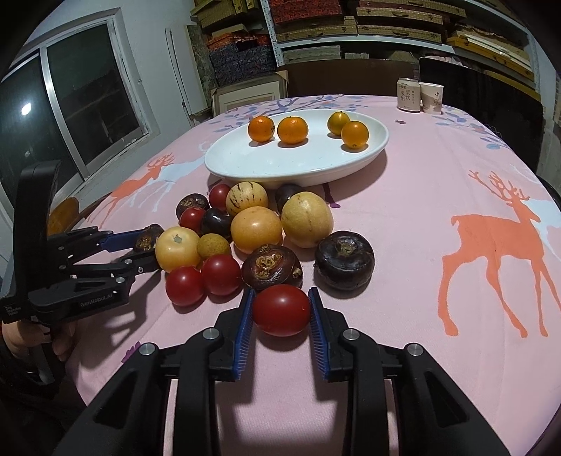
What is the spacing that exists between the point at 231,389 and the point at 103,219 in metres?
0.363

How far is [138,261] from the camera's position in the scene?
0.154 m

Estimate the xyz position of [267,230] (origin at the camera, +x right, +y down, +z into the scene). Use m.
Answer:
(-0.011, -0.006, 0.163)

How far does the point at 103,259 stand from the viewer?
215 millimetres

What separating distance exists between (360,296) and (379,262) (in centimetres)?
3.3

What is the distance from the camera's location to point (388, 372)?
62 mm

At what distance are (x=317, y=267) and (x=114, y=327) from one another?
7.32 inches

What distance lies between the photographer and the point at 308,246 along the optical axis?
15.7 centimetres

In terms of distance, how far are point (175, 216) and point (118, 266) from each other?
122 millimetres

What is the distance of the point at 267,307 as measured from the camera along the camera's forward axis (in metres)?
0.105

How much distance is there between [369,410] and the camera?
4.2 cm

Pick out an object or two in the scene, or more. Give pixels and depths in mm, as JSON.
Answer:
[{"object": "red tomato", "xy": [281, 310], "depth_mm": 104}, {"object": "can", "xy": [408, 94], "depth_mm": 381}]

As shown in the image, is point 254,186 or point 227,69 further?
point 227,69

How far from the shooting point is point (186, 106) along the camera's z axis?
130.2 cm

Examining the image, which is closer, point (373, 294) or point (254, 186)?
point (373, 294)

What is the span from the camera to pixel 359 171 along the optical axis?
0.782ft

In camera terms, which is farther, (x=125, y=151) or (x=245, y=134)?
(x=125, y=151)

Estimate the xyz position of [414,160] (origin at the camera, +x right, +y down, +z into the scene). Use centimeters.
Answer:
(17.9, -10.7, 24.0)
